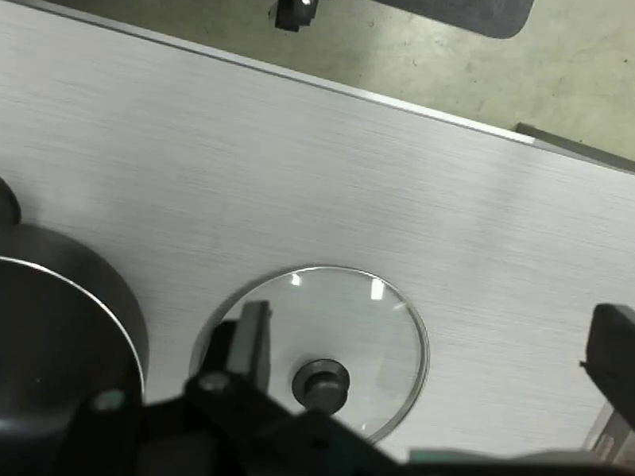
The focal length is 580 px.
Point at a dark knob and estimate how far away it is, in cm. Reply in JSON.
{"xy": [321, 381], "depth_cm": 58.4}
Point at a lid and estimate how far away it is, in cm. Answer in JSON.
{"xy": [350, 346], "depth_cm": 62.6}
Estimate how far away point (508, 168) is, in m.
0.58
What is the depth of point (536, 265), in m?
0.63
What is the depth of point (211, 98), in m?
0.51
